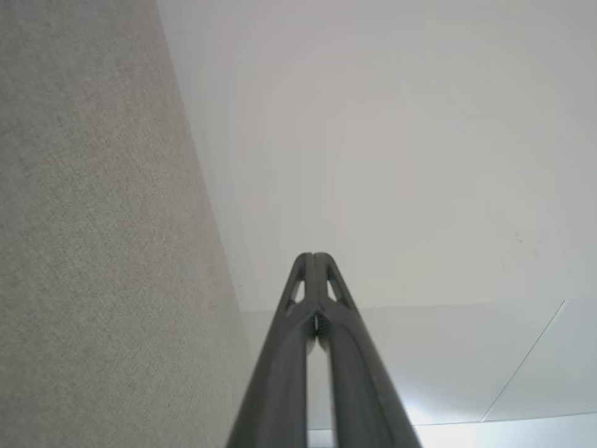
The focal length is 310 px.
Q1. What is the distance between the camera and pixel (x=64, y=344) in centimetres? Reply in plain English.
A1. The distance between the lens and pixel (x=64, y=344) is 18.1 cm.

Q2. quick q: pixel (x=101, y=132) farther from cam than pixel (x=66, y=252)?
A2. Yes.

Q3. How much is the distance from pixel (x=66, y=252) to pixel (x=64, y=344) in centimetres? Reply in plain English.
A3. Taking depth into account, pixel (x=66, y=252) and pixel (x=64, y=344) are 5.3 cm apart.

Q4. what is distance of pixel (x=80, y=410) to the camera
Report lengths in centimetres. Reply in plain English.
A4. The camera is separated from pixel (x=80, y=410) by 18.7 cm.

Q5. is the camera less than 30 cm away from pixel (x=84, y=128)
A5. Yes.

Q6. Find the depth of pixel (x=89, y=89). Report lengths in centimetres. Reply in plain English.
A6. The camera depth at pixel (x=89, y=89) is 21.1 cm.

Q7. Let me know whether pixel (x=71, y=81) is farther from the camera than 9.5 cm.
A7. Yes.

